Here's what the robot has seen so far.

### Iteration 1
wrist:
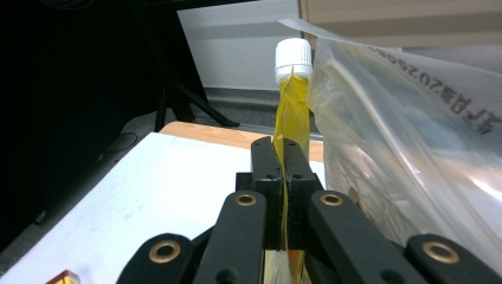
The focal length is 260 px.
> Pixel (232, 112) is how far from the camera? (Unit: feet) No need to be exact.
Roughly 5 ft.
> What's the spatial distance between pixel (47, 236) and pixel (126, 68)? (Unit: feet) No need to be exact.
Roughly 4 ft in a straight line.

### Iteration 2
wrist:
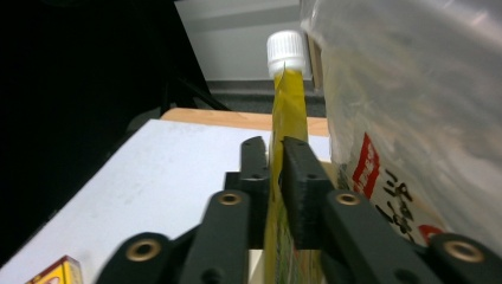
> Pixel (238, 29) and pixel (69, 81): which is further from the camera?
It would be pixel (238, 29).
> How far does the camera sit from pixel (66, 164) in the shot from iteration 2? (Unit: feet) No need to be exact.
That's 4 ft.
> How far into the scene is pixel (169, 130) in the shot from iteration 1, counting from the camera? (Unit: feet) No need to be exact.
Somewhere near 2 ft.
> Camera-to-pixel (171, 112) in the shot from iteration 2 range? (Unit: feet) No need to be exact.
Approximately 2 ft.
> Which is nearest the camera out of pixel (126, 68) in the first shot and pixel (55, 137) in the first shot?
Pixel (55, 137) in the first shot is nearer the lens.
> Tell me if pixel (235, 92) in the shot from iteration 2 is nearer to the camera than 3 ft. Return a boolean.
false
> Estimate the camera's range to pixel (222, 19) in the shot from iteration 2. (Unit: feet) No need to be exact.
Around 5 ft.
